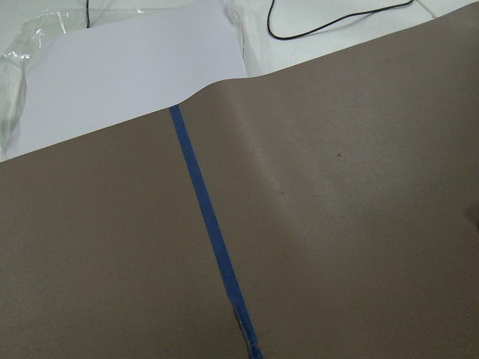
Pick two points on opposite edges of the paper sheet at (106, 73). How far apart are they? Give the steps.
Actual size ≈ 32.7 cm
Opposite edges: (26, 100), (234, 32)
Size in pixels = sqrt((234 - 26)^2 + (100 - 32)^2) = 219 px
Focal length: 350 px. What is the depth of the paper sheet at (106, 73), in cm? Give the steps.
Distance from the camera = focal length * actual size / size in pixels = 350 * 32.7 / 219 = 52.3 cm
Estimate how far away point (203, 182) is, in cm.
29.8
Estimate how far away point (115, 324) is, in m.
0.248
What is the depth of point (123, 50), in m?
0.545
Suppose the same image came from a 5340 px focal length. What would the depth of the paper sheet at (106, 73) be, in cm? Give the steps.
Distance from the camera = focal length * actual size / size in pixels = 5340 * 32.7 / 219 = 797.3 cm
